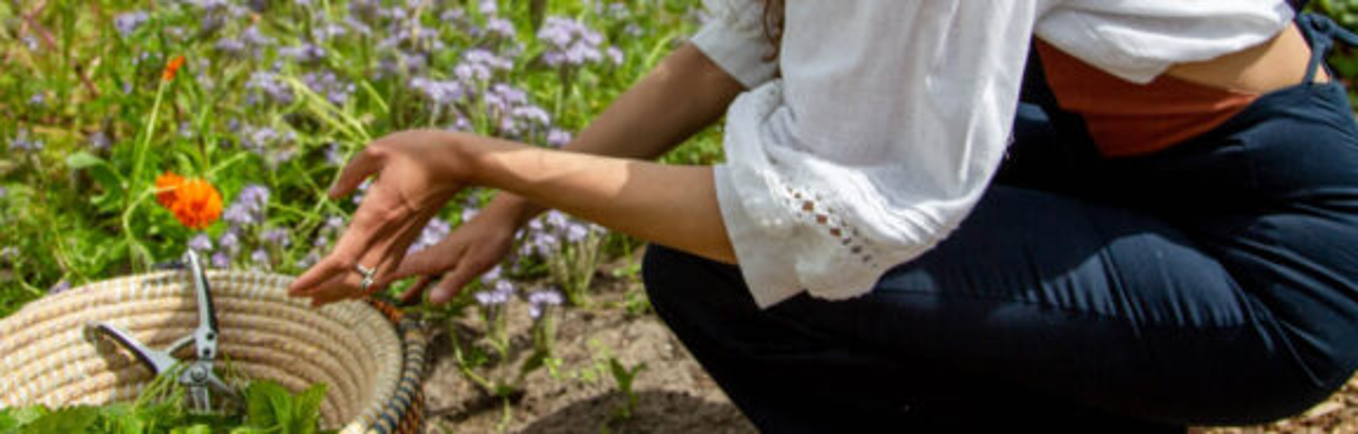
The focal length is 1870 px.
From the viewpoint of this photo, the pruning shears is 1.51 m away.
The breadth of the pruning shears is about 0.06 m.
